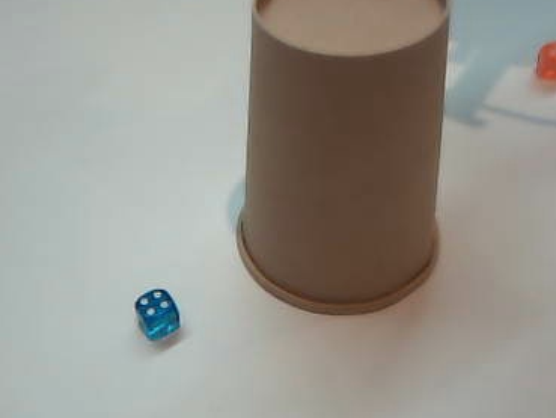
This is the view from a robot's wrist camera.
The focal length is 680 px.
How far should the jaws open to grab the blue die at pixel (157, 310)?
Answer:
Approximately 12 mm.
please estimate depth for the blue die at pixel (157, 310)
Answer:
Its depth is about 219 mm.
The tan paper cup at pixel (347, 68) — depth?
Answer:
The depth is 170 mm.
